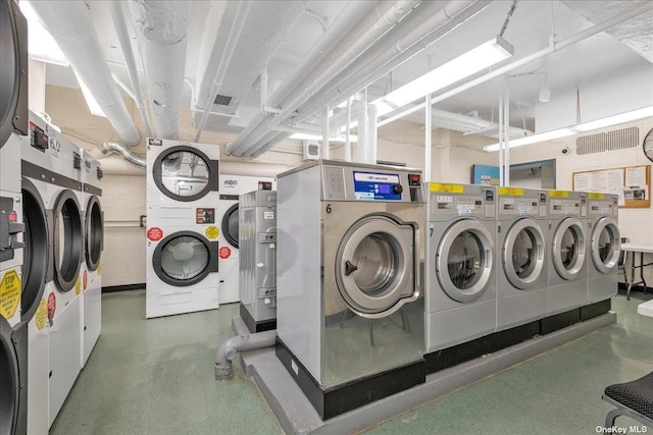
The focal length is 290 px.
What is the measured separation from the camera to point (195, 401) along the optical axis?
2023 mm

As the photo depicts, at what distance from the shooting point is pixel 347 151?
2.78 meters

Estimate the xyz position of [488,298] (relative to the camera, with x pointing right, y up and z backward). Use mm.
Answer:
(1333, -673, -2369)

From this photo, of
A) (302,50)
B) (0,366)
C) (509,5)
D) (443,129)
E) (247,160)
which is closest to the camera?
(0,366)

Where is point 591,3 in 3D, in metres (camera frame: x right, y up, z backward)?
(1.66, 1.34, -1.80)

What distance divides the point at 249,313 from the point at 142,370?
3.18 feet

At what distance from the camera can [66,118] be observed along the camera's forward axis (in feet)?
13.9

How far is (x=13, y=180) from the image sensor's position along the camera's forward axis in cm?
109

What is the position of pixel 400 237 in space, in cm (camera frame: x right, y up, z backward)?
(49, -13, -190)

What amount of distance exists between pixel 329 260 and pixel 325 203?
0.33 m

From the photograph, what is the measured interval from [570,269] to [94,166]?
4.86 metres

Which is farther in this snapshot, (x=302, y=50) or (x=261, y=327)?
(x=302, y=50)

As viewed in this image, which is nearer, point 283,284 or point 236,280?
point 283,284

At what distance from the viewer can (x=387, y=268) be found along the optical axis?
2018 mm

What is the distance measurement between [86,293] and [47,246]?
1099 mm

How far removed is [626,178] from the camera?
4.59 m

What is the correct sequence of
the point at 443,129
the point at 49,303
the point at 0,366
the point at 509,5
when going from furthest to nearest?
the point at 443,129
the point at 509,5
the point at 49,303
the point at 0,366

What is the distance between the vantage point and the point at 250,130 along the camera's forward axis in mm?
3691

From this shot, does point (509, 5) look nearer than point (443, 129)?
Yes

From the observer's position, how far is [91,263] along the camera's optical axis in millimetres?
2533

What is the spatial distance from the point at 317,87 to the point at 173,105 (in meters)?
1.59

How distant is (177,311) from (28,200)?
2678 millimetres

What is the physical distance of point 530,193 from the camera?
267 cm
